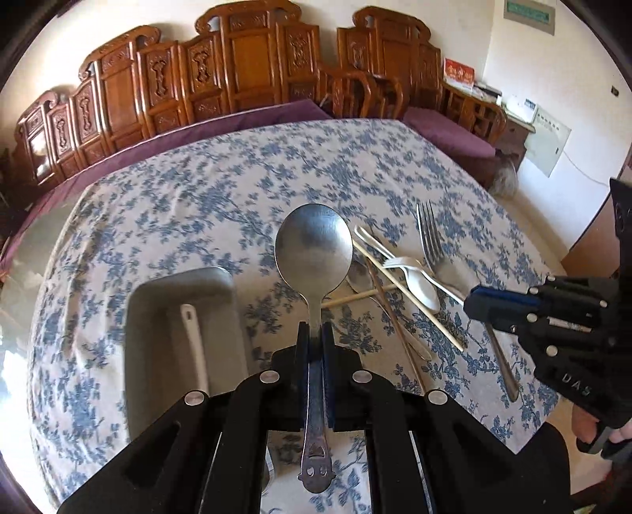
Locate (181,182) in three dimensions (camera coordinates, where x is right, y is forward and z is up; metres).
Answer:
(-0.264, 0.406, 0.170)

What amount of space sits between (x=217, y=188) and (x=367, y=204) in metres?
0.260

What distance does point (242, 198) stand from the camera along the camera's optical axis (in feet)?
1.216

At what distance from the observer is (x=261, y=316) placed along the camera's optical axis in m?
0.253

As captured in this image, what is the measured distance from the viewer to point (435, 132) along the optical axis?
0.830m

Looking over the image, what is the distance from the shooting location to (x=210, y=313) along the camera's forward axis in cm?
24.7

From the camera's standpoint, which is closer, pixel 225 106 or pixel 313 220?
pixel 313 220

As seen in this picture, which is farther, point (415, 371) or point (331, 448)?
point (415, 371)

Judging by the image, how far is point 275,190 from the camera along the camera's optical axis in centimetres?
38.3

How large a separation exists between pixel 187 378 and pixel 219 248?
172 mm

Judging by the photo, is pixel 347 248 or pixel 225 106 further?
pixel 225 106

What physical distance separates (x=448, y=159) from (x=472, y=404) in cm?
55.1

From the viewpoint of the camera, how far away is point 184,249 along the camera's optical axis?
30.6 cm

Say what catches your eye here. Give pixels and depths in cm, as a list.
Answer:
- blue flowered cloth (221, 190): 38.5 cm

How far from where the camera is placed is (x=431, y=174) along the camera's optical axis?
0.443 meters

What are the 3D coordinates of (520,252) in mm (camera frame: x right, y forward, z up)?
(373, 325, 30)

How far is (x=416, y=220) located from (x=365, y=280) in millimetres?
150

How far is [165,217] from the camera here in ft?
1.130
